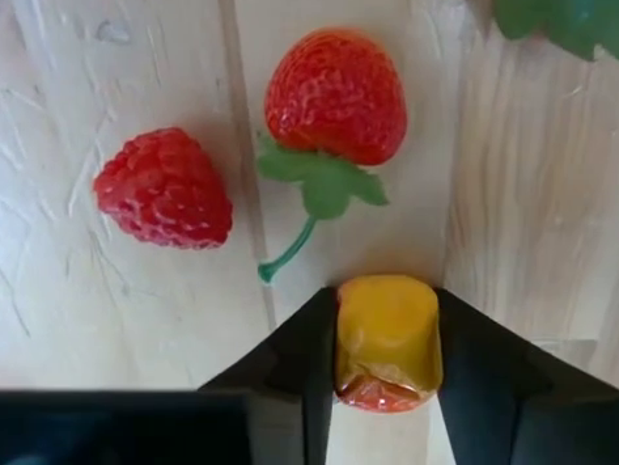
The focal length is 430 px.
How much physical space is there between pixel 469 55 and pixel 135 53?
67mm

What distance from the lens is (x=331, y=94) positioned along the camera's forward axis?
7.5 centimetres

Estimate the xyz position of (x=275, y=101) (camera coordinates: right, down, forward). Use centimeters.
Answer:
(-0.6, -2.4, 7.9)

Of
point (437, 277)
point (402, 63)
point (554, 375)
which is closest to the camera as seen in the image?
point (554, 375)

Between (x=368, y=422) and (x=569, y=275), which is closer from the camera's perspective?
(x=569, y=275)

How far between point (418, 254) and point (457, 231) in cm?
1.1

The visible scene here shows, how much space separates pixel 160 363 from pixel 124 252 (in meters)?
0.037

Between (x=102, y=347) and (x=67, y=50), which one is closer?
(x=67, y=50)

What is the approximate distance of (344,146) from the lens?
0.259 feet

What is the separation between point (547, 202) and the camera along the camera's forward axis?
0.093 metres

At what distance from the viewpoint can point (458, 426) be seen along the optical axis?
0.264 ft

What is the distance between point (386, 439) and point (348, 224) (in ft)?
0.252

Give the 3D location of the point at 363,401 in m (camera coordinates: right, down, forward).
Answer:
(0.012, 0.036, 0.091)

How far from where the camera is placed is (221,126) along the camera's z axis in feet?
0.307

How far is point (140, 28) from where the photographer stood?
8.6 centimetres

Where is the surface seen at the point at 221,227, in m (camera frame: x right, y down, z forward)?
(-0.018, -0.001, 0.092)

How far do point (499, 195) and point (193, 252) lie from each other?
0.075 metres

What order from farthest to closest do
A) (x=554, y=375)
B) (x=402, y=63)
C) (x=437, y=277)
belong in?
(x=437, y=277) → (x=402, y=63) → (x=554, y=375)

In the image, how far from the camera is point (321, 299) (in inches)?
3.82

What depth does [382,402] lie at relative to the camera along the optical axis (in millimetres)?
91

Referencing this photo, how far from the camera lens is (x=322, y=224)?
102 mm

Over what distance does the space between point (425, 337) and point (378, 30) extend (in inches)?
2.47
